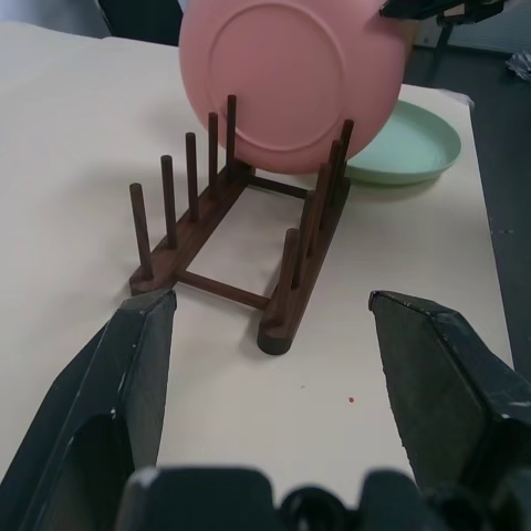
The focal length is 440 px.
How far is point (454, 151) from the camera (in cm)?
44.4
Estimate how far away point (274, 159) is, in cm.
35.0
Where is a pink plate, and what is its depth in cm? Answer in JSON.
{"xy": [306, 65], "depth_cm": 29.3}
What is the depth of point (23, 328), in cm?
27.2
